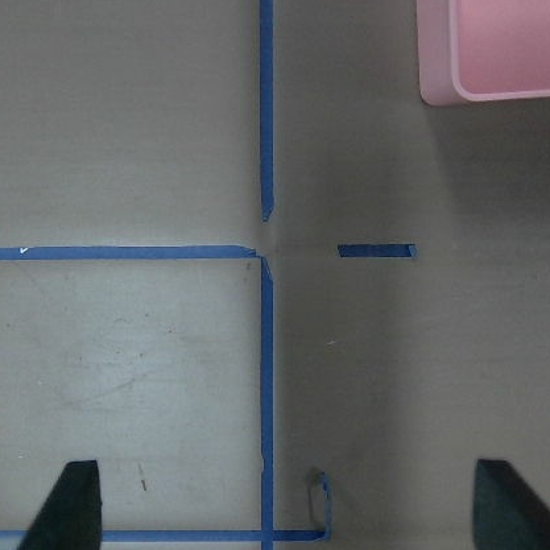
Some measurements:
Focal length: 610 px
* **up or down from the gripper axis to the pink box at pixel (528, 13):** Up.
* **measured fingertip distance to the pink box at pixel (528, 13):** 43.0cm.
